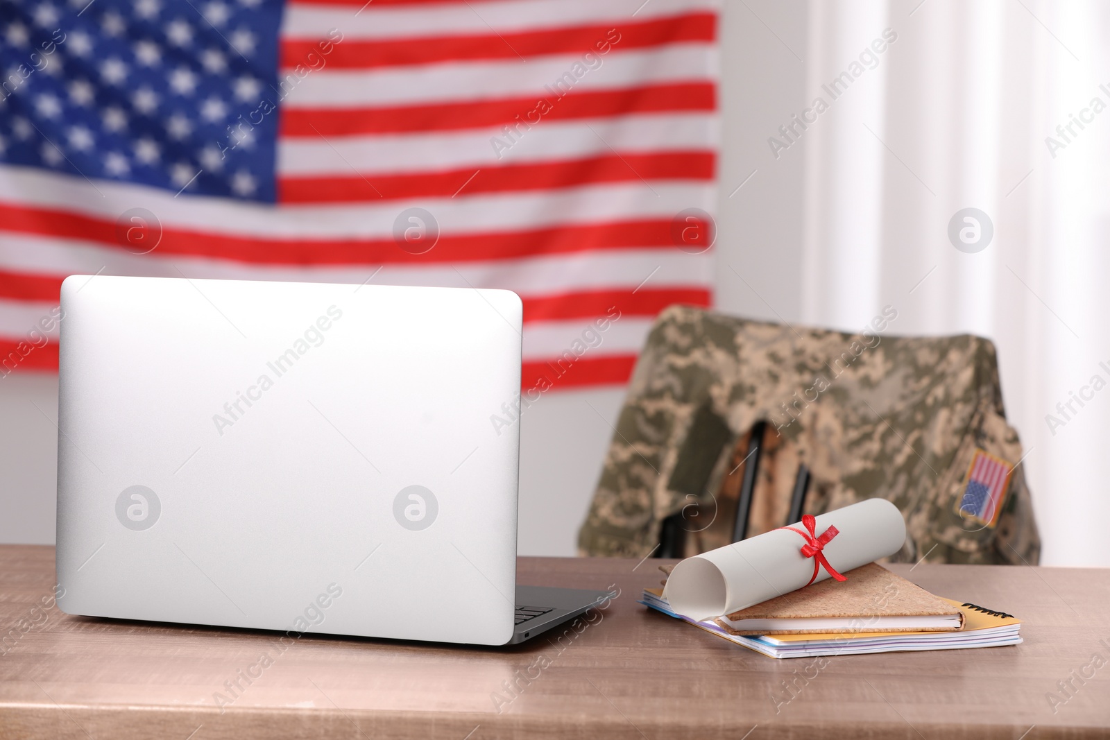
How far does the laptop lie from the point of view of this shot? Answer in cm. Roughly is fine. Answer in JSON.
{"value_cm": 98}
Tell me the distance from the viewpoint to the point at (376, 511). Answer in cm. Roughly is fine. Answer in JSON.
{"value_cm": 97}
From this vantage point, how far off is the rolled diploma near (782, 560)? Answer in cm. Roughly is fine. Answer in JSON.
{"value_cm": 100}
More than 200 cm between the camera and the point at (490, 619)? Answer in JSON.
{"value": false}
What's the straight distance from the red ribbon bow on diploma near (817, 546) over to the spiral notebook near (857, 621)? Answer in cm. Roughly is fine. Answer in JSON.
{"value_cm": 6}
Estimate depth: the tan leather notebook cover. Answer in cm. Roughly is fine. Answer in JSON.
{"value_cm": 101}
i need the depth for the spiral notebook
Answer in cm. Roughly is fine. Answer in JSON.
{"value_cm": 100}
